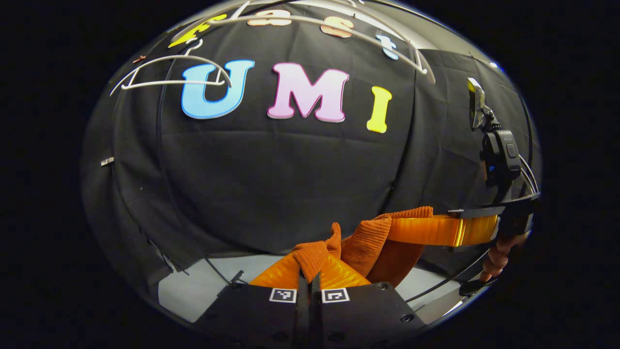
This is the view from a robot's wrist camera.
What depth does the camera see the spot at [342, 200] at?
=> The depth is 85.0cm.
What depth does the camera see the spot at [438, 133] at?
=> The depth is 75.3cm.
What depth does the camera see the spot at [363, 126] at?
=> The depth is 72.2cm.
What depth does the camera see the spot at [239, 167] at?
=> The depth is 58.7cm.
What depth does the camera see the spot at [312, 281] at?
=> The depth is 7.9cm.
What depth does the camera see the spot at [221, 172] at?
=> The depth is 57.1cm.
